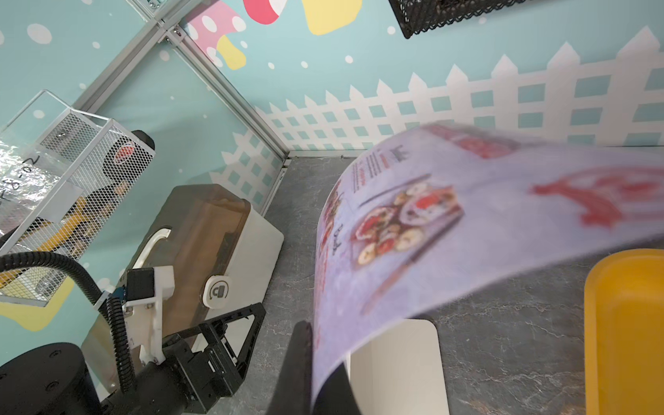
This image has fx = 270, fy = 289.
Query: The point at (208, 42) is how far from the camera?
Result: I'd say 53.8 centimeters.
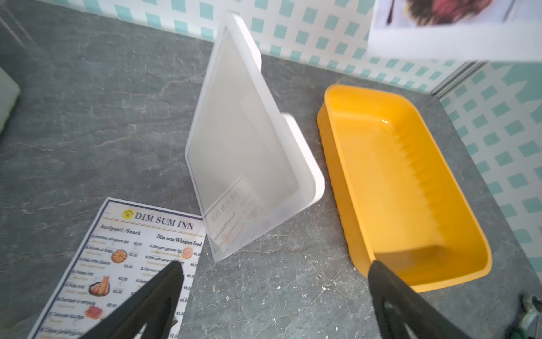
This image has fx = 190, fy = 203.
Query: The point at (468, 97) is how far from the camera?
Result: I'd say 60.2 centimeters.
